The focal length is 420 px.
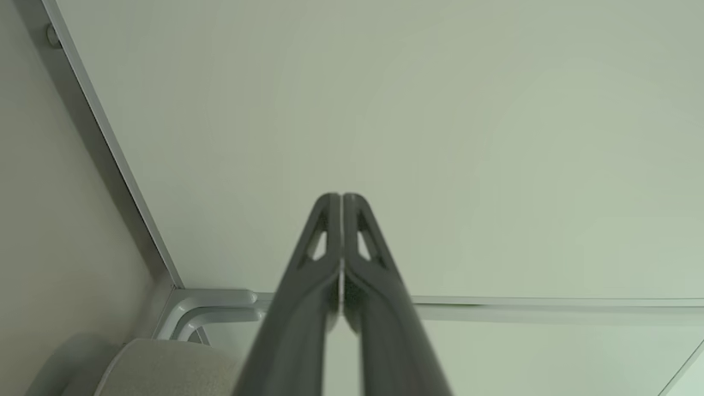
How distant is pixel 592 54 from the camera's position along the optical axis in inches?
21.08

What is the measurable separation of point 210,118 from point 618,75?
22.79 inches

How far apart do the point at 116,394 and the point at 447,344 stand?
691 millimetres

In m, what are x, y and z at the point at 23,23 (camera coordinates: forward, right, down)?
(0.570, -0.488, -0.260)

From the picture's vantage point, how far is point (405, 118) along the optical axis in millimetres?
624

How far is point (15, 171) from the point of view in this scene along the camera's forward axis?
0.565 meters

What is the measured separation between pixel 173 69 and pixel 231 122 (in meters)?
0.114

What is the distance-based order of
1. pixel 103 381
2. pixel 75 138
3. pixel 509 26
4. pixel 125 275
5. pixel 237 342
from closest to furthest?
pixel 509 26 → pixel 103 381 → pixel 75 138 → pixel 125 275 → pixel 237 342

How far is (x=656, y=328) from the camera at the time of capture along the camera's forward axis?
89.7 cm

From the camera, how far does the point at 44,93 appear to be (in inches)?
24.18

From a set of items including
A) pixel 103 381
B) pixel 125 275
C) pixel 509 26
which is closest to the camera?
pixel 509 26

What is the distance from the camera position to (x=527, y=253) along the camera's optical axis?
0.785 metres

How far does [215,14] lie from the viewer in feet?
1.755

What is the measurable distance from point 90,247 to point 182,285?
0.791 feet

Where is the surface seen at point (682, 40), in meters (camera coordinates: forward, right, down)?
(0.513, 0.409, -0.195)

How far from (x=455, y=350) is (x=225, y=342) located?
566 millimetres

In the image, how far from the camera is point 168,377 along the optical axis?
0.605 metres

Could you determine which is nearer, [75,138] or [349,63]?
[349,63]

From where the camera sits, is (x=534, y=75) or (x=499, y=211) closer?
(x=534, y=75)

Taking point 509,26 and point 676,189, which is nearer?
point 509,26

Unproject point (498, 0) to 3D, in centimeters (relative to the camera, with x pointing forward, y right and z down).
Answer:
(50.3, 17.9, -24.2)

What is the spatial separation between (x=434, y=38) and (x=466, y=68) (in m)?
0.061

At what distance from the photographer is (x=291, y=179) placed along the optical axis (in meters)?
0.712
